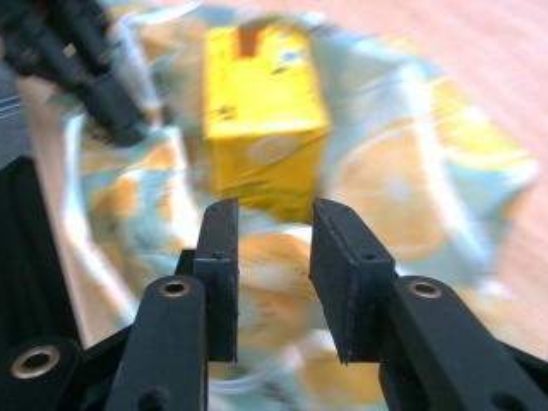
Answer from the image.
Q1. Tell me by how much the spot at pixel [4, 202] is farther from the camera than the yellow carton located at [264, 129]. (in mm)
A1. 167

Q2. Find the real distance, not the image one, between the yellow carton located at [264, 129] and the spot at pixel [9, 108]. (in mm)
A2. 1342

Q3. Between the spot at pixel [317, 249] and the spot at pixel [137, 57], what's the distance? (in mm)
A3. 186

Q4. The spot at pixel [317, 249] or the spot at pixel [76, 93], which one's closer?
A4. spot at pixel [317, 249]

